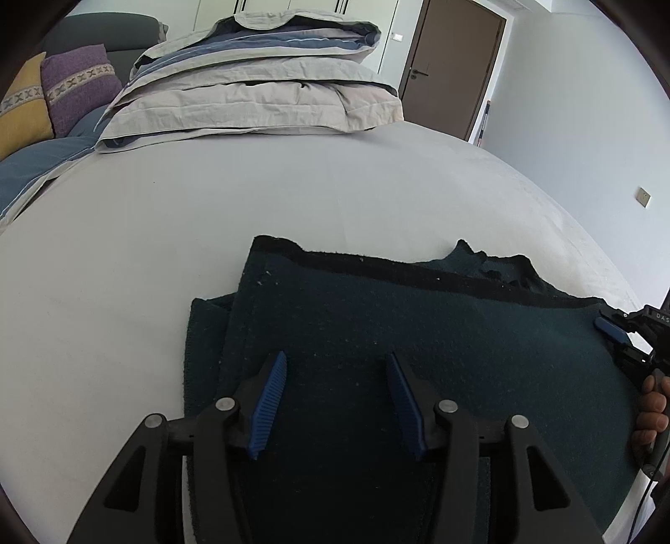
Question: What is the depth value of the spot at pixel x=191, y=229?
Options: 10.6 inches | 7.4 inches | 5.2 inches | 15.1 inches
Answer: 7.4 inches

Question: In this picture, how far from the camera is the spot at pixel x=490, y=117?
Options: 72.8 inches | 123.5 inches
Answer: 72.8 inches

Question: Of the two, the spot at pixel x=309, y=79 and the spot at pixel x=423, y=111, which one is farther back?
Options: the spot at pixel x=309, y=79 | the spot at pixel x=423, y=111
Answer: the spot at pixel x=423, y=111

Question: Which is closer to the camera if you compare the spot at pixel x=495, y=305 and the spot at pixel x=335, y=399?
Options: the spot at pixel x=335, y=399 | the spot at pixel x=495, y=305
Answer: the spot at pixel x=335, y=399

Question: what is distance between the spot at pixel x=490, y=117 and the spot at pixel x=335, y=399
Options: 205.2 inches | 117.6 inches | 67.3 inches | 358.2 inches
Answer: 117.6 inches

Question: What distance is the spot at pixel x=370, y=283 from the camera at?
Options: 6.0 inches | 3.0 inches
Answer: 6.0 inches

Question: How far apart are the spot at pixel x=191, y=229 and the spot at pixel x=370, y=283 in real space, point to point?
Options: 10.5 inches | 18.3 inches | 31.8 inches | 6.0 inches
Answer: 6.0 inches

